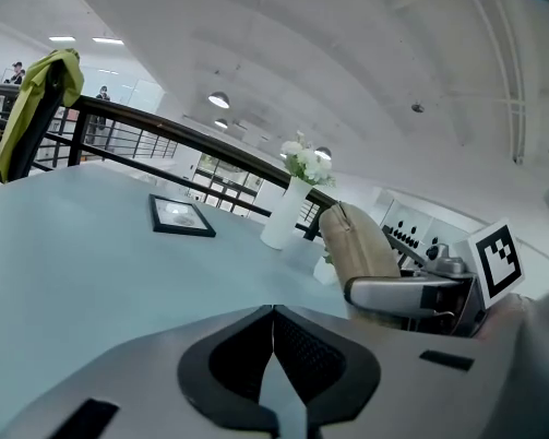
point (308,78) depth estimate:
117.1 inches.
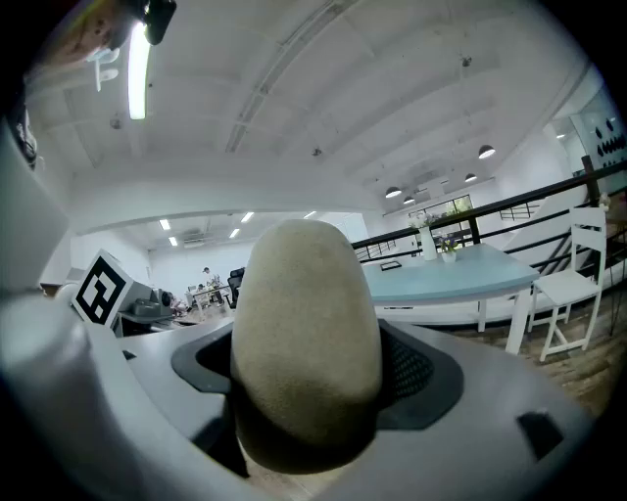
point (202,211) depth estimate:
89.1 inches.
